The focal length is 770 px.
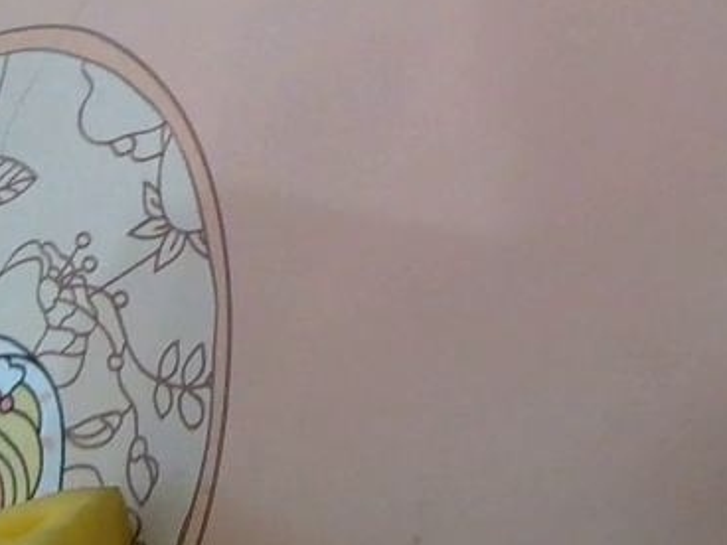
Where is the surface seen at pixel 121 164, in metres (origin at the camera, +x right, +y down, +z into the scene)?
(-0.034, -0.015, 0.114)

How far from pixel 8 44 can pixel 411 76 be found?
7.1 cm

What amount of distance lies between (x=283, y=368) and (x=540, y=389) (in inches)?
1.24

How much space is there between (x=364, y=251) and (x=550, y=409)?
3.0cm

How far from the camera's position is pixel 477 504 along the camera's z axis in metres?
0.083

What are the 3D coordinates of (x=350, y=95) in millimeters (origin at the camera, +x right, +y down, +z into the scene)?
(-2, -23, 102)

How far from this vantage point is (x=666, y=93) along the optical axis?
8.5cm

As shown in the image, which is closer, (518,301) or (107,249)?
(518,301)

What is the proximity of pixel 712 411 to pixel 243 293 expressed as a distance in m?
0.058

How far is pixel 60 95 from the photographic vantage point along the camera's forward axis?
12.3 cm

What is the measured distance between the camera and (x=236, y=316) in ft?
0.330

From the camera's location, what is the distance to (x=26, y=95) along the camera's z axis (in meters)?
0.126

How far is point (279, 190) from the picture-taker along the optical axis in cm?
10.3

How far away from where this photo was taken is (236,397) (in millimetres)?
98

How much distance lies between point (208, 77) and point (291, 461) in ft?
0.181

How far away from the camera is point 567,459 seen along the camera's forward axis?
0.262 ft

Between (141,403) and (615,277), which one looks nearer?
(615,277)

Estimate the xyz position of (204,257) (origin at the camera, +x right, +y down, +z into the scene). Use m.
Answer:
(-0.021, -0.002, 0.105)

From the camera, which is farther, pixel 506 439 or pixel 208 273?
pixel 208 273

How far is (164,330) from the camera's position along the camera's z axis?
104 millimetres
